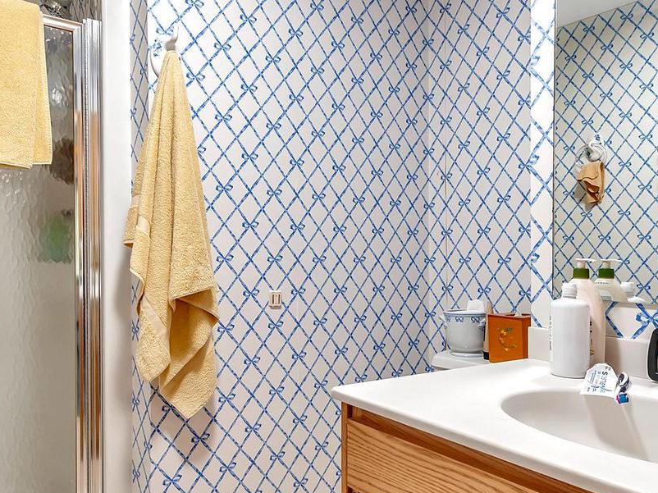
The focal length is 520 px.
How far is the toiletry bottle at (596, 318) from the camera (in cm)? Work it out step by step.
Edge pixels: (580, 259), (604, 362)
Physical span ≈ 21.6 cm
Span in pixels = √((604 - 580)² + (362 - 259)²) = 106 px
Depth = focal length × physical span / span in pixels = 520 × 21.6 / 106 = 106.0 cm
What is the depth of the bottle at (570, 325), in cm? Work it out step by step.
Edge pixels: (570, 282), (570, 379)
Physical span ≈ 18.9 cm
Span in pixels = 379 - 282 = 97 px
Depth = focal length × physical span / span in pixels = 520 × 18.9 / 97 = 101.3 cm
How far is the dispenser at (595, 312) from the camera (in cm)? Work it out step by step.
Edge pixels: (579, 259), (604, 362)
Physical span ≈ 21.5 cm
Span in pixels = √((604 - 579)² + (362 - 259)²) = 106 px
Depth = focal length × physical span / span in pixels = 520 × 21.5 / 106 = 105.5 cm
